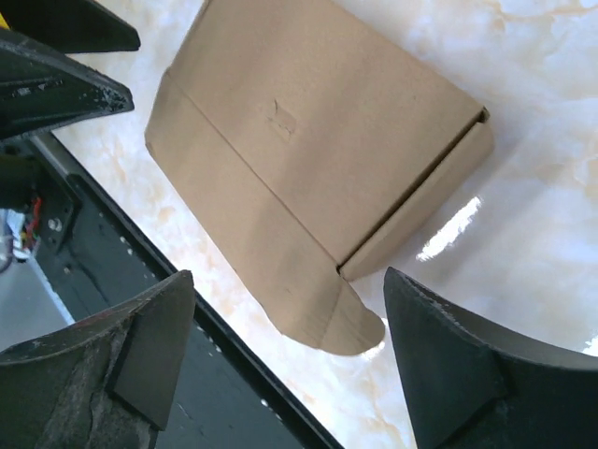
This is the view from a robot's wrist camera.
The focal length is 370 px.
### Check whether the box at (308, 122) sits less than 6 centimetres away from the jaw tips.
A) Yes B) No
B

